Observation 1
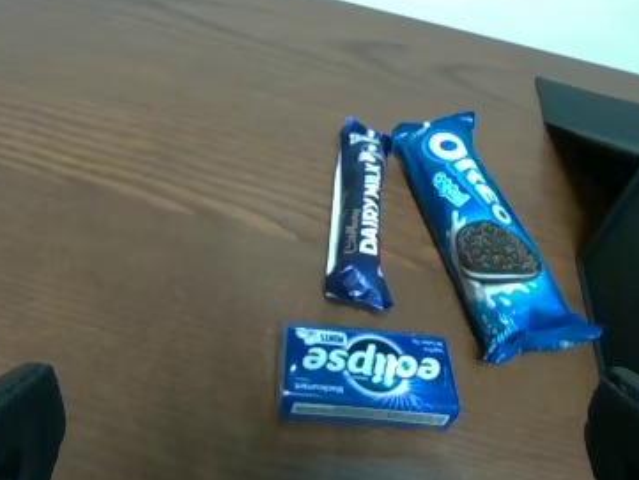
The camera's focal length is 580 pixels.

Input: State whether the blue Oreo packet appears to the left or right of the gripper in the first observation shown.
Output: right
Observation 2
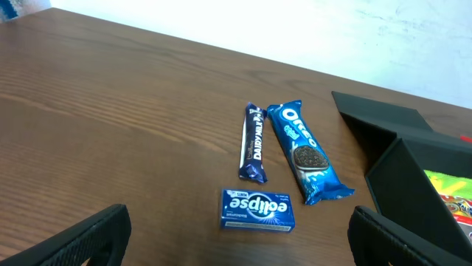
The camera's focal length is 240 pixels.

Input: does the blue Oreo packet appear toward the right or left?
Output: right
